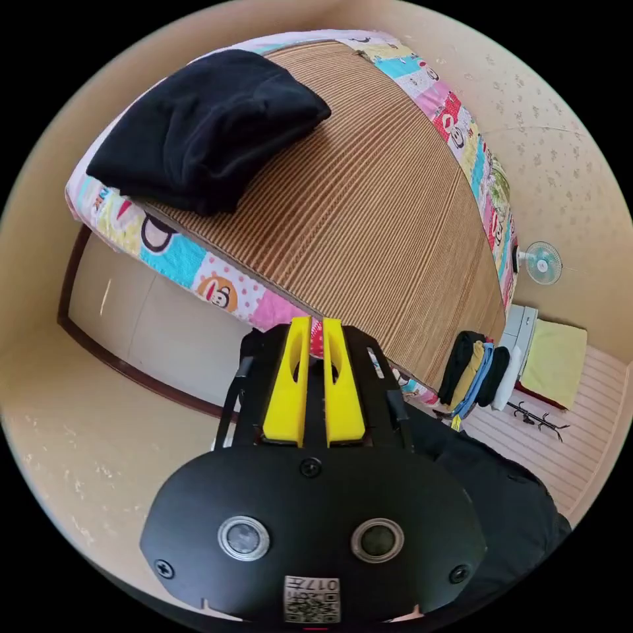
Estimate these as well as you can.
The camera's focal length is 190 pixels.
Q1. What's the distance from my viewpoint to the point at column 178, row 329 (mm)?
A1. 683 mm

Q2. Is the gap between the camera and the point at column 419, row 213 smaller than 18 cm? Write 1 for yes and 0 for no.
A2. 0

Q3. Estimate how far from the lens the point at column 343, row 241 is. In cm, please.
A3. 31.8 cm

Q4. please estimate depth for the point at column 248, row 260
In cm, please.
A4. 25.8 cm

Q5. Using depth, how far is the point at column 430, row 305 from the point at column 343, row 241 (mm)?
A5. 335 mm

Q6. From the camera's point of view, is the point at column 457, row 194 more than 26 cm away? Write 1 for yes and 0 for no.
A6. 1

